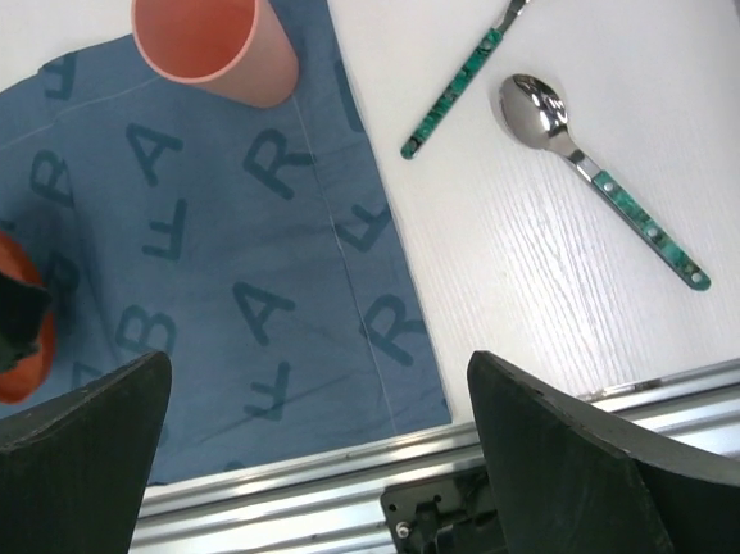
[request] Seen from the wrist camera, should the robot steer its gripper left or right to retreat from the pink cup near (208, 31)?
A. right
B. left
[reply] A. right
[request] To move the pink cup near (208, 31) onto the spot of the spoon near (536, 116) by the shortest path, which way does it go in the image, left or right?
A. right
B. left
[reply] A. right
[request] If this photo were cropped to just its left half, would most of the spoon near (536, 116) survive the crop?
A. yes
B. no
[reply] B. no
